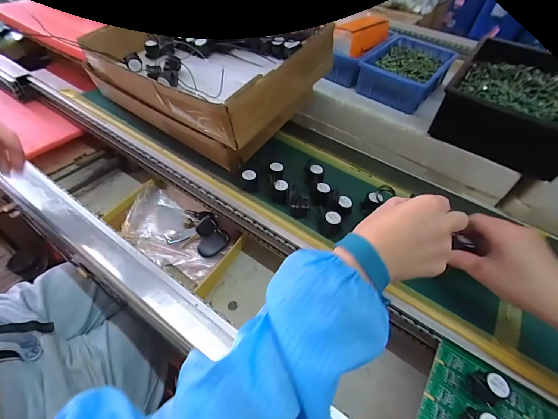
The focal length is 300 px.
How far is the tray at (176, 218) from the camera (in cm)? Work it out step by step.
Edges: (125, 199), (223, 272)
True size ≈ 21.2 cm
Size in pixels = √((223 - 125)² + (272 - 199)²) = 122 px
Distance = focal length · true size / size in pixels = 300 · 21.2 / 122 = 52.1 cm
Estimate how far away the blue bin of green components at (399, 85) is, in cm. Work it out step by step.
Edges: (366, 55), (439, 84)
True size ≈ 15.9 cm
Size in pixels = √((439 - 366)² + (84 - 55)²) = 79 px
Distance = focal length · true size / size in pixels = 300 · 15.9 / 79 = 60.4 cm
